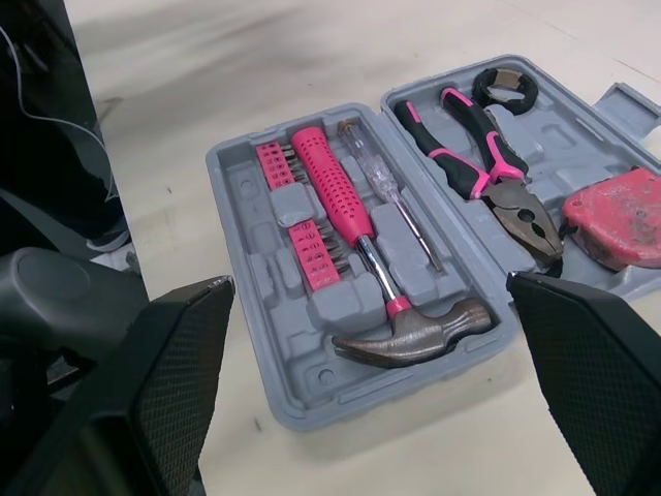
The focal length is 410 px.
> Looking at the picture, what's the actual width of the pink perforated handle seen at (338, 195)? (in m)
0.022 metres
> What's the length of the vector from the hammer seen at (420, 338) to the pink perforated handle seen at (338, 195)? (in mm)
98 millimetres
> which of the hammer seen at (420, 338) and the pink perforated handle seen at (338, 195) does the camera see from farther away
the pink perforated handle
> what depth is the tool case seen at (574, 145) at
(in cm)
25.8 centimetres
